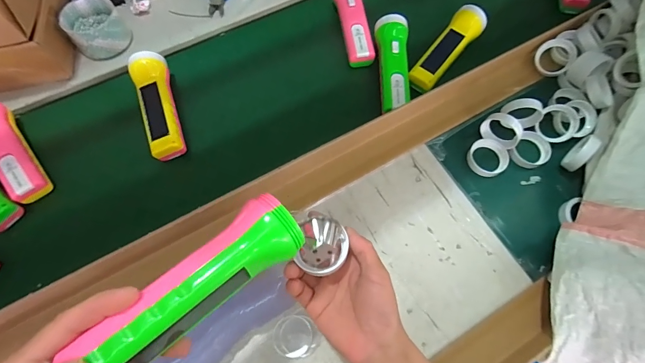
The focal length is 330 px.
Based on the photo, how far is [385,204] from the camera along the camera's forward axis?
45.4cm

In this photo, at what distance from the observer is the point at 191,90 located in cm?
54.5

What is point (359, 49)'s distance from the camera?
53.8 cm

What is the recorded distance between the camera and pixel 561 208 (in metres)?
0.451

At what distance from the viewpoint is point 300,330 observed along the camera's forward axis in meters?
0.391

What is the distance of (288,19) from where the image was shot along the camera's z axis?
2.031 feet

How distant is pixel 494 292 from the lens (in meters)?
0.406

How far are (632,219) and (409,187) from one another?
0.859 ft

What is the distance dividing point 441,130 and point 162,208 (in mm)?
431

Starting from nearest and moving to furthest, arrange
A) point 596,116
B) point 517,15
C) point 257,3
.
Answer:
point 596,116 → point 257,3 → point 517,15

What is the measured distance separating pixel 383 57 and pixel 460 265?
329 mm

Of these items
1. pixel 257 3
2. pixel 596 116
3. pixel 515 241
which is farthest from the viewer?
pixel 257 3

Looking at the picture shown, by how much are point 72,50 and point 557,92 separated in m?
0.779

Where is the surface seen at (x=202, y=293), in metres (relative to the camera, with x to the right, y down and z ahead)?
(-0.076, 0.071, 0.212)

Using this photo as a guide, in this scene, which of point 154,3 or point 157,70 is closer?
point 157,70

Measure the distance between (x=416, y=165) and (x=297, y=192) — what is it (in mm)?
171

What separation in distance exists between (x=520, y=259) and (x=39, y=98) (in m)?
0.749

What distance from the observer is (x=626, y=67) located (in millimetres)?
503

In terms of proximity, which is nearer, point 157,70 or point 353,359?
point 353,359

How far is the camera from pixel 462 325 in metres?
0.392

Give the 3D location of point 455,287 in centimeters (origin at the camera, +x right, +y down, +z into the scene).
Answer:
(16.9, 13.4, 41.1)

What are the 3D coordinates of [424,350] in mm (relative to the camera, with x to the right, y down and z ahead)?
(121, 198, 381)
